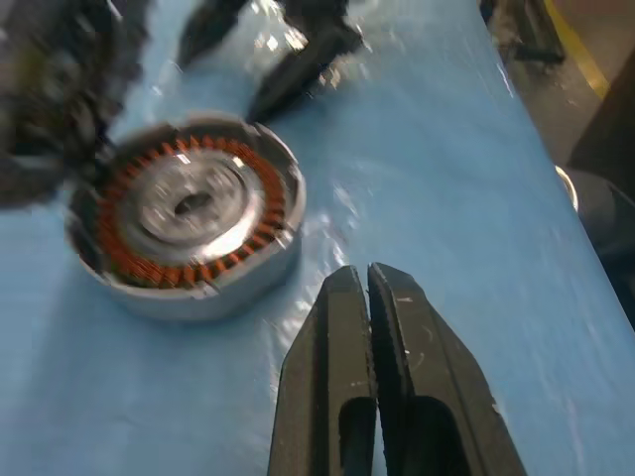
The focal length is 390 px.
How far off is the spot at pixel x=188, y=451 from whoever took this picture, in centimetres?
Roughly 13.3 cm from the viewpoint.

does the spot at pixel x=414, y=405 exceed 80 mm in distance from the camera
Nope

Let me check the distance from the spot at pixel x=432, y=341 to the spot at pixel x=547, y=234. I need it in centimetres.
The distance is about 15.0 cm.

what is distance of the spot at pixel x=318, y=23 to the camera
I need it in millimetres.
It's about 216 mm away.

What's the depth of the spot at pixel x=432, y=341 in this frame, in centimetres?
About 7.0 cm.

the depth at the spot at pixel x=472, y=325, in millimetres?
Roughly 160 mm.

